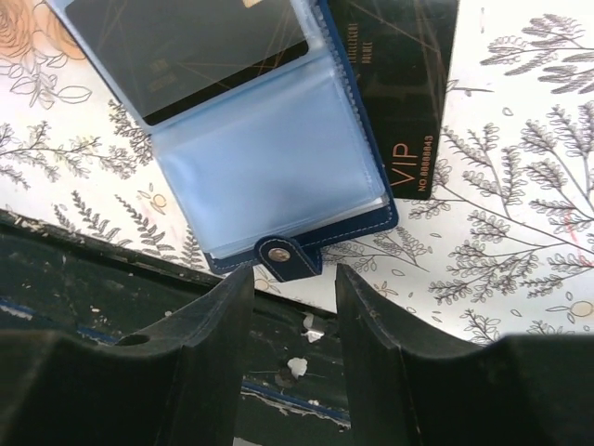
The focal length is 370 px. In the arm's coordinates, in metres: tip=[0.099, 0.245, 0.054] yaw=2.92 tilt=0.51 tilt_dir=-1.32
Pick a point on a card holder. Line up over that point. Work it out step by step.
Card holder: pixel (271, 164)
Where the gripper would land: (303, 256)
Offset right in the picture ~ -0.019 m
Offset up in the picture ~ 0.037 m
Picture right, in the arm's axes = (cos(yaw), sin(yaw)) = (cos(2.92), sin(2.92)) = (-0.976, 0.220)
Picture up, in the arm's axes = (-sin(yaw), cos(yaw)) = (-0.220, -0.976)
Move = offset right * picture right + offset up * picture up = -0.019 * (-0.976, 0.220) + 0.037 * (-0.220, -0.976) = (0.010, -0.040) m
Target = tip + move = (0.099, 0.245) + (0.010, -0.040) = (0.109, 0.205) m
Length of the move = sqrt(0.010**2 + (-0.040)**2) = 0.041 m
Already lined up (within 0.02 m)? 0.041 >= 0.02, so no
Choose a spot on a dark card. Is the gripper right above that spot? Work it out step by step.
Dark card: pixel (399, 42)
Where the gripper would land: (303, 256)
Offset right in the picture ~ 0.033 m
Offset up in the picture ~ 0.087 m
Picture right, in the arm's axes = (cos(yaw), sin(yaw)) = (cos(2.92), sin(2.92)) = (-0.976, 0.220)
Picture up, in the arm's axes = (-sin(yaw), cos(yaw)) = (-0.220, -0.976)
Move = offset right * picture right + offset up * picture up = 0.033 * (-0.976, 0.220) + 0.087 * (-0.220, -0.976) = (-0.051, -0.078) m
Target = tip + move = (0.099, 0.245) + (-0.051, -0.078) = (0.048, 0.167) m
Length of the move = sqrt((-0.051)**2 + (-0.078)**2) = 0.093 m
Lined up (within 0.02 m)? 0.093 >= 0.02, so no
